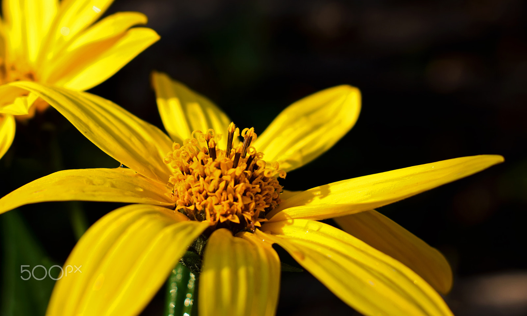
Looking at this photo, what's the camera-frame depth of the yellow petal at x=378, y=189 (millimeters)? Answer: About 80 millimeters.
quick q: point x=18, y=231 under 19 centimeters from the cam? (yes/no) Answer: Yes.
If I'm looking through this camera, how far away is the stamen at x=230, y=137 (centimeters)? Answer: The stamen at x=230, y=137 sits about 9.2 centimeters away.
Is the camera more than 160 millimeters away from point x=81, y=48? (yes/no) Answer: No.
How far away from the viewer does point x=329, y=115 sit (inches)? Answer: Approximately 4.1 inches.
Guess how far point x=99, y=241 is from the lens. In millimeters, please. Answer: 67 millimeters from the camera.
